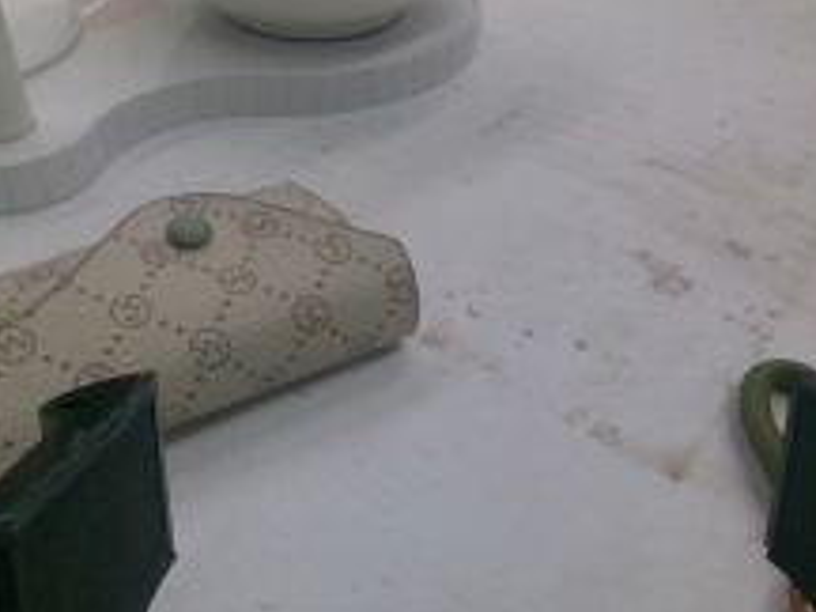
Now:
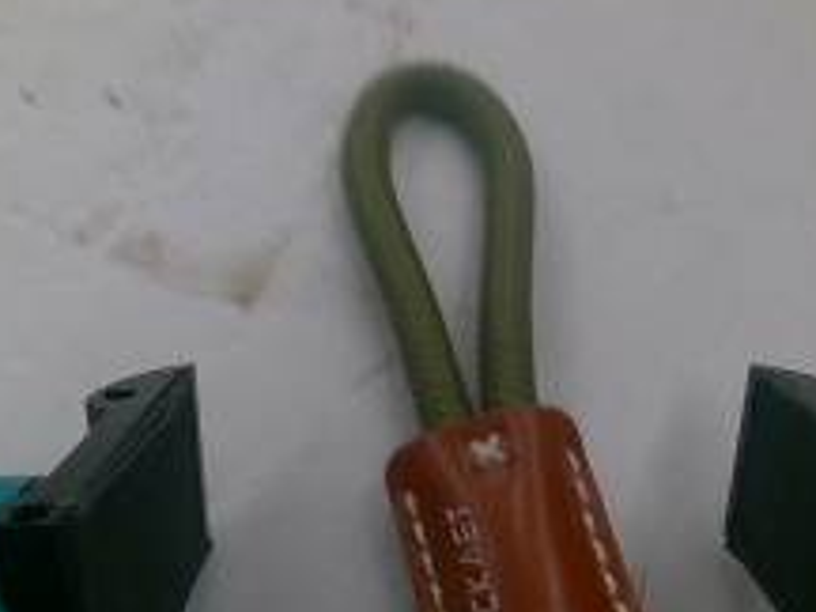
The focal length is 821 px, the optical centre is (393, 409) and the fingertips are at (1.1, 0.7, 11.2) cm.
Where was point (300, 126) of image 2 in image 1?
[701, 382]
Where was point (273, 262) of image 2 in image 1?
[692, 458]
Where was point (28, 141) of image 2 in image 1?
[530, 358]
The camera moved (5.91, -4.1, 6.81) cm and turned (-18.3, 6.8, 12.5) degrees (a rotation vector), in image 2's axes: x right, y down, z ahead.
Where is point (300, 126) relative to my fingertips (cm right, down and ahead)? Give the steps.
Match in image 1: (701, 382)
Lens distortion: small
Corrected for the turn = (701, 382) rotated by (18.3, -6.8, -12.5) degrees = (570, 55)
Parallax in x = 570 - 300 = 270 px
Pixels from centre = 570 - 393 = 177 px
Depth = (focal length * move right - pixels from centre * move ahead) / parallax = (821 * 5.91 - 177 * 6.81) / 270 = (4852.11 - 1205.37) / 270 = 3646.74 / 270 = 13.5 cm
Right of the camera = (x - centre x) * depth / focal length = (300 - 393) * 13.5 / 821 = -1.5 cm
Down from the camera = (y - centre y) * depth / focal length = (126 - 409) * 13.5 / 821 = -4.7 cm
From the fingertips = (right, down, depth) - fingertips = (-1.5, -4.7, 13.5) - (1.1, 0.7, 11.2) = (-2.6, -5.4, 2.3) cm
Would the fingertips close on that exact spot? no
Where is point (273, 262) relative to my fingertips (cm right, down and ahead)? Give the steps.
Match in image 1: (692, 458)
Lens distortion: small
Corrected for the turn = (692, 458) rotated by (18.3, -6.8, -12.5) degrees = (571, 138)
Parallax in x = 571 - 273 = 298 px
Pixels from centre = 571 - 393 = 178 px
Depth = (focal length * move right - pixels from centre * move ahead) / parallax = (821 * 5.91 - 178 * 6.81) / 298 = (4852.11 - 1212.18) / 298 = 3639.93 / 298 = 12.2 cm
Right of the camera = (x - centre x) * depth / focal length = (273 - 393) * 12.2 / 821 = -1.8 cm
Down from the camera = (y - centre y) * depth / focal length = (262 - 409) * 12.2 / 821 = -2.2 cm
From the fingertips = (right, down, depth) - fingertips = (-1.8, -2.2, 12.2) - (1.1, 0.7, 11.2) = (-2.9, -2.9, 1.0) cm
Would the fingertips close on that exact spot? no
